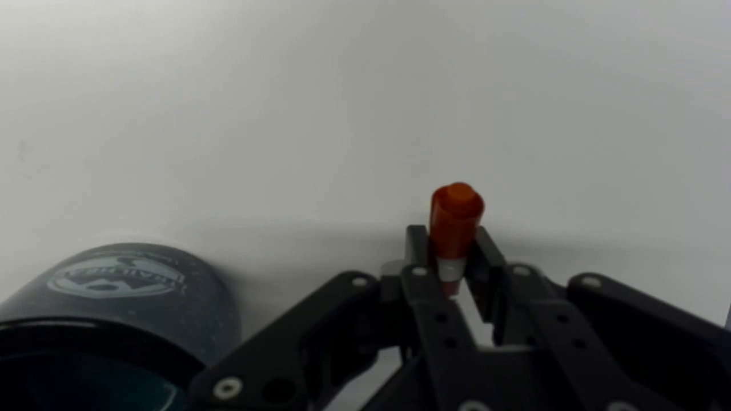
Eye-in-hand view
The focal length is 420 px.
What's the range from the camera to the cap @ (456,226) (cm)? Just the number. 14.4
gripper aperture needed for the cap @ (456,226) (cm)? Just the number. 1.7
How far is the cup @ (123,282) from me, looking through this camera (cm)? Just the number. 14.1
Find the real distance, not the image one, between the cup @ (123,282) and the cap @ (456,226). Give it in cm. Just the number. 11.4
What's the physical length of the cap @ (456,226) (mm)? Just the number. 28
